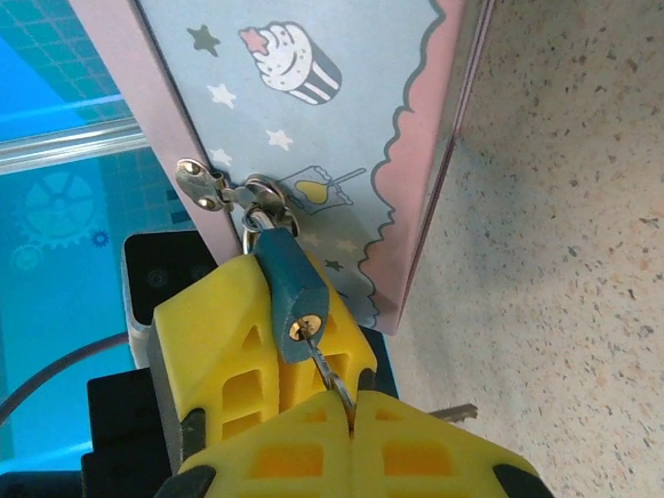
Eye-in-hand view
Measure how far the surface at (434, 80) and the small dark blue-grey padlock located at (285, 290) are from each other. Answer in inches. approx. 2.1 in
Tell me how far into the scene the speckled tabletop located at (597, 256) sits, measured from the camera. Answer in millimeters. approx. 151 mm
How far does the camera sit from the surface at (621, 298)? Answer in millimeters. approx. 143 mm
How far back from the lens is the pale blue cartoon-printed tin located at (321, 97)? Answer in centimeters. approx. 8.8 cm
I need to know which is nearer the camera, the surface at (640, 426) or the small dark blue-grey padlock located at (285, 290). the small dark blue-grey padlock located at (285, 290)
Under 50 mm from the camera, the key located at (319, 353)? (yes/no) no
